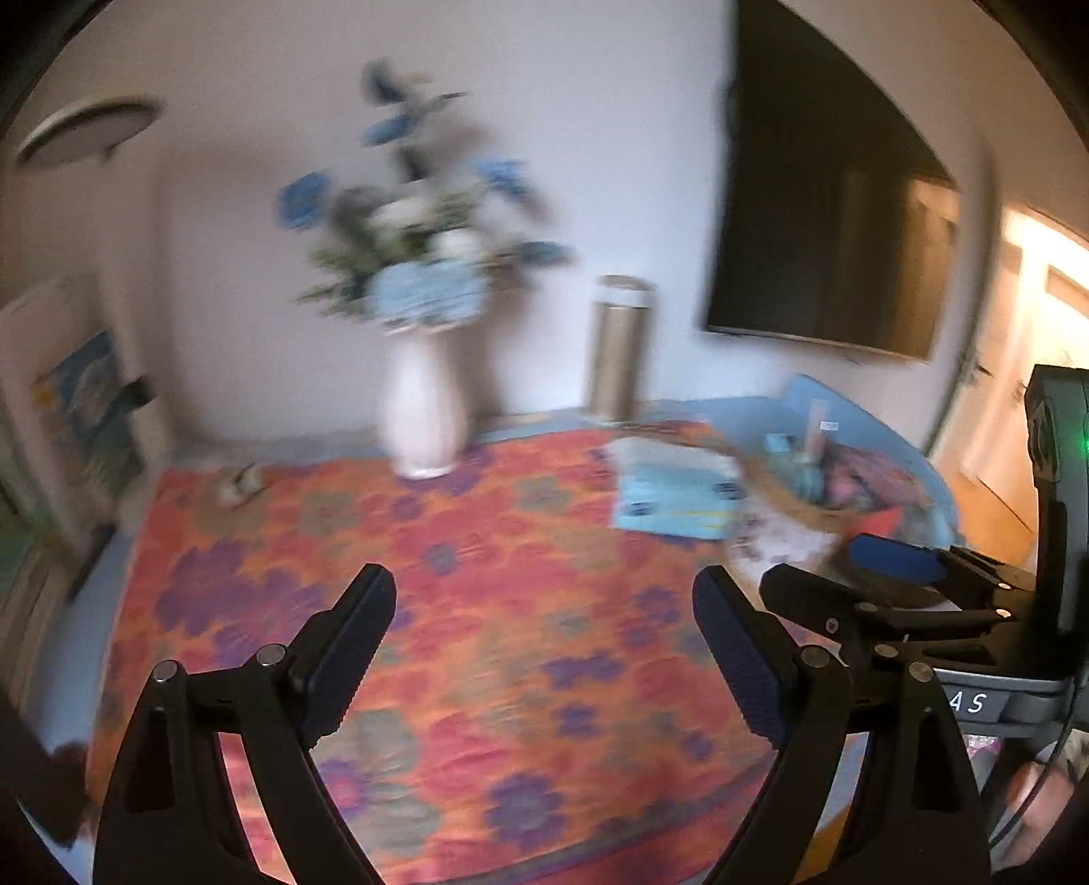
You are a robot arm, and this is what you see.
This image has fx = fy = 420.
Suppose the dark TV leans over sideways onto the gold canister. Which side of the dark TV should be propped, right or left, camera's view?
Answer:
left
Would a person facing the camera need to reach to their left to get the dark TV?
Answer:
yes
